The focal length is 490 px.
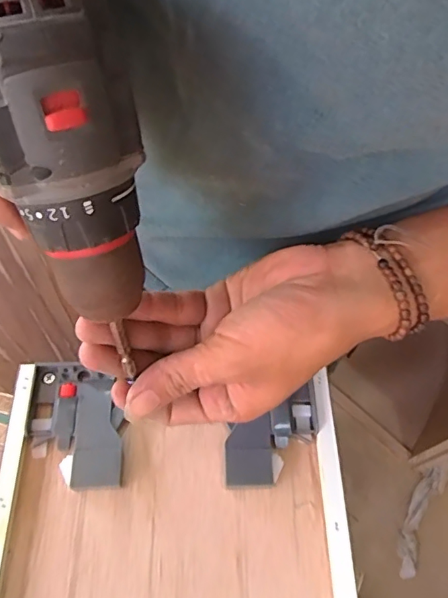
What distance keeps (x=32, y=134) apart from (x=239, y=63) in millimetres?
95

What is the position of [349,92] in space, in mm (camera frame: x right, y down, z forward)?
(49, -80, 188)

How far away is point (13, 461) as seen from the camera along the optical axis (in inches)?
11.42

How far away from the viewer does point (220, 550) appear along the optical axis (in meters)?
0.28

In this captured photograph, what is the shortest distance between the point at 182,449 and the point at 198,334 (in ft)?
0.26

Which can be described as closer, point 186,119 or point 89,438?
point 186,119

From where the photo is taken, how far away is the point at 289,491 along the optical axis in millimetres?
296

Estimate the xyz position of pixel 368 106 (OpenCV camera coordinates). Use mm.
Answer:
(55, -74, 188)

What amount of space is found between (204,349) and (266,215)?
86 mm

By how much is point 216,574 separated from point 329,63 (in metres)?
0.26

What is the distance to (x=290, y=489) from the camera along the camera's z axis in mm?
296

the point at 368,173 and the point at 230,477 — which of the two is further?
the point at 230,477

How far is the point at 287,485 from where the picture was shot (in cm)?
29.7

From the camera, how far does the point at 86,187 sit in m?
0.17

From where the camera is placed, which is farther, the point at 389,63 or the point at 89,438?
the point at 89,438

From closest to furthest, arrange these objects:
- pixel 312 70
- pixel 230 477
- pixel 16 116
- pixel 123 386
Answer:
pixel 16 116 < pixel 312 70 < pixel 123 386 < pixel 230 477

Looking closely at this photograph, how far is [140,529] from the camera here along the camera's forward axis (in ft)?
0.93

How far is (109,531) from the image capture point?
0.28 m

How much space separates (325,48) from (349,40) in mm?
11

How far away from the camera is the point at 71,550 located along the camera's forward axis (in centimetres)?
27.7

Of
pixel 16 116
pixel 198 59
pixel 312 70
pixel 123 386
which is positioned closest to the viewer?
pixel 16 116

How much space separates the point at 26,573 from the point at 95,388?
0.343ft

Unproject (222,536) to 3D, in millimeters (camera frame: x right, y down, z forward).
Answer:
(-1, 135, 285)
